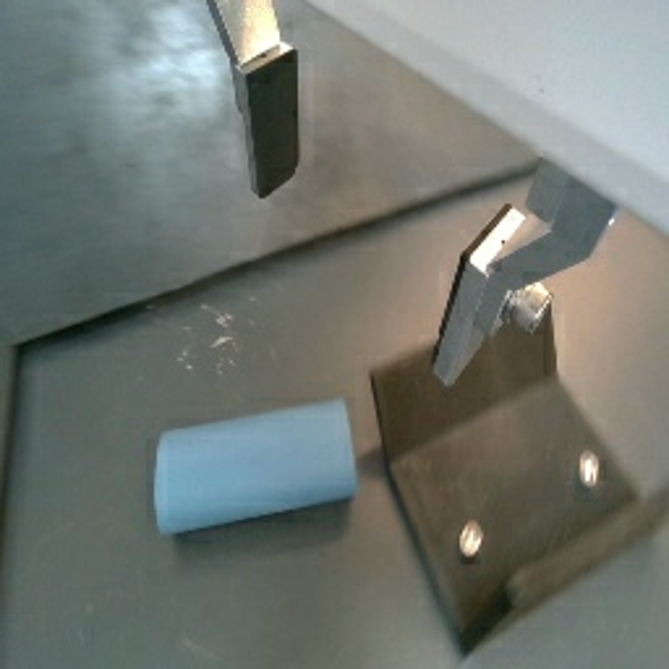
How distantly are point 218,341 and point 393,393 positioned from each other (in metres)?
0.13

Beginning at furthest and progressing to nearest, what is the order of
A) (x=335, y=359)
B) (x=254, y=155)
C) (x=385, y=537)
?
(x=335, y=359) → (x=385, y=537) → (x=254, y=155)

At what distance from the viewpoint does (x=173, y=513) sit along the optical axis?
0.20 metres

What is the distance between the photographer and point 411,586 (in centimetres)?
20.4

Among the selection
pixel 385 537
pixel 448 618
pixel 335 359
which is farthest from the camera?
pixel 335 359

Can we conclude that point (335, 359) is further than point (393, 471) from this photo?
Yes

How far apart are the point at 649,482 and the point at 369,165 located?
24.1 centimetres

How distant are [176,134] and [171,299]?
0.09m

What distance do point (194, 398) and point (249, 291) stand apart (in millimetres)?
76

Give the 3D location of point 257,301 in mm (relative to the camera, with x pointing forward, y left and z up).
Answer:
(299, 50, 19)

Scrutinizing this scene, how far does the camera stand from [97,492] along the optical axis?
0.752 ft

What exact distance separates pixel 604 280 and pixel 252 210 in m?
0.27

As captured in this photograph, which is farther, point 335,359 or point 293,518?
point 335,359

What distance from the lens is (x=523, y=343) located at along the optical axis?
0.24 meters

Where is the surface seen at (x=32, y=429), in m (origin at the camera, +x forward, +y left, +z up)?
(0.249, 0.181, -0.043)

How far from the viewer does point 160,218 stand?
288 millimetres

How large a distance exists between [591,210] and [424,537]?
157mm

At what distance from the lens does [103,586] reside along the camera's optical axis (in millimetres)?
205

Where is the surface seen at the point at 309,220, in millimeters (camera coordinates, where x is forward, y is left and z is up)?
(316, 13, 67)

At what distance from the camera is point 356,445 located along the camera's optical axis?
0.24 m

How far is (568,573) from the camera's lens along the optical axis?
150 millimetres

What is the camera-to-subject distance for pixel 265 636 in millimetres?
193

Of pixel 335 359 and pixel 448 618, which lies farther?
pixel 335 359
